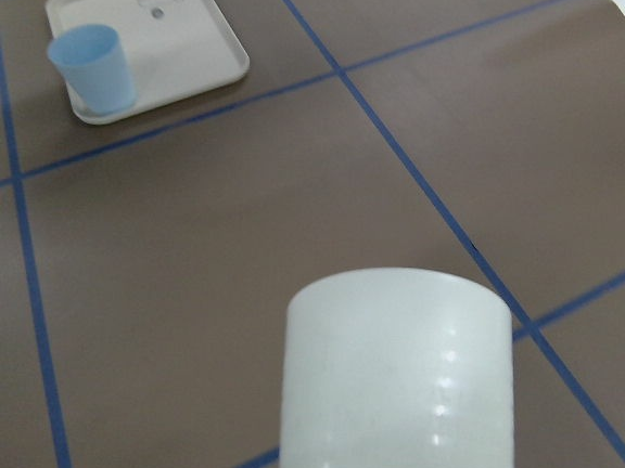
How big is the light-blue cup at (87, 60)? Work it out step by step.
True size: about 10.1 cm
Edges: (76, 27), (106, 113)
Size in the image = sqrt((106 - 76)^2 + (113 - 27)^2) = 91 px
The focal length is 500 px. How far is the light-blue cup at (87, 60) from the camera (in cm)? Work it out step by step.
Distance = focal length * true size / size in the image = 500 * 10.1 / 91 = 55.5 cm
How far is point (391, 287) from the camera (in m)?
0.126
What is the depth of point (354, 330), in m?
0.123
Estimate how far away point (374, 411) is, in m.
0.113
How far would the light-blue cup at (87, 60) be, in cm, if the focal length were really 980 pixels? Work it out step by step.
Distance = focal length * true size / size in the image = 980 * 10.1 / 91 = 108.8 cm
